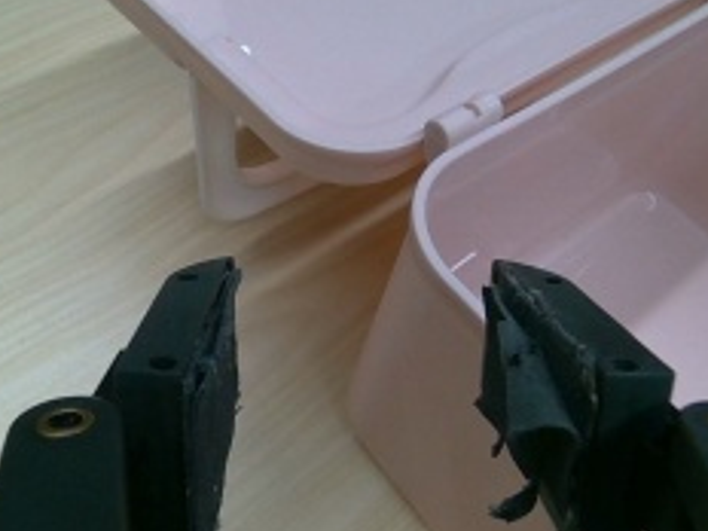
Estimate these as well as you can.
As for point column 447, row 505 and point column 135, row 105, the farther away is point column 135, row 105.
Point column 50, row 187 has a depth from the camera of 284mm.
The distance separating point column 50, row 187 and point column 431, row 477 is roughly 203mm.
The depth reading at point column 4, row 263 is 261mm.
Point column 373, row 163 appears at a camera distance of 174mm.
